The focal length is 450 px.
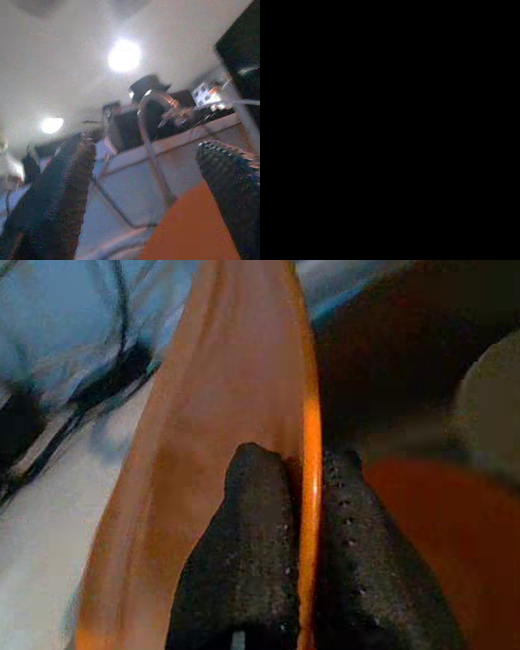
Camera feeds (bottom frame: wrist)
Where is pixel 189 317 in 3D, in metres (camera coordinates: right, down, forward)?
(-0.034, -0.065, 0.207)

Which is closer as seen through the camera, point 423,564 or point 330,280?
point 423,564

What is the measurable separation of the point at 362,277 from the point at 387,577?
37.7cm

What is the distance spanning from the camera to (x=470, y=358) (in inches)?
15.78

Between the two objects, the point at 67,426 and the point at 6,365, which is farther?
the point at 6,365

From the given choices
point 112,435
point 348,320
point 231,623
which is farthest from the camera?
point 112,435

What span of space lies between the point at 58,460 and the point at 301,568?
22.28 inches

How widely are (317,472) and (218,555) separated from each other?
0.072 feet

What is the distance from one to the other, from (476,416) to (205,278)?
268 millimetres

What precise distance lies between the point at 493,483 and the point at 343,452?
28.7cm

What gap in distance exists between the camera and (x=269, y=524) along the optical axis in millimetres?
68

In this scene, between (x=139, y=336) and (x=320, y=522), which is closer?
(x=320, y=522)

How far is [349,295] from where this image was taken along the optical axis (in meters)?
0.39

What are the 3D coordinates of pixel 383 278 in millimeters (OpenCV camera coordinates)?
(106, -151, 373)

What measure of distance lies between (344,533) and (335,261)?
42.3cm

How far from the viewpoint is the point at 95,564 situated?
0.25 m

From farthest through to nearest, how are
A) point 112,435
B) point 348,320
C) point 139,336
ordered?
point 139,336
point 112,435
point 348,320

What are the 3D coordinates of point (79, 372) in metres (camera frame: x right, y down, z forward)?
(-0.271, -0.124, 0.664)

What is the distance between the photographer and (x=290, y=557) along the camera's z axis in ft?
0.21

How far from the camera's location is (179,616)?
0.210 feet

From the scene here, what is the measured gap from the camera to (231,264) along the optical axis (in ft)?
0.52

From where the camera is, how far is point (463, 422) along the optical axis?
0.36m

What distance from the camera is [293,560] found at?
65 mm
